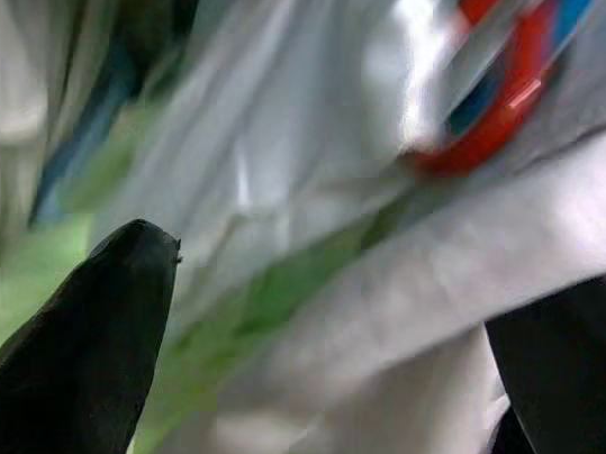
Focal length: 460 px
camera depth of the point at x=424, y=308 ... 75 mm
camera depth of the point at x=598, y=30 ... 71 mm
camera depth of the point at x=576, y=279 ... 65 mm
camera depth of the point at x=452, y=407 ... 102 mm
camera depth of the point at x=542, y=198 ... 64 mm
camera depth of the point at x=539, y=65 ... 73 mm
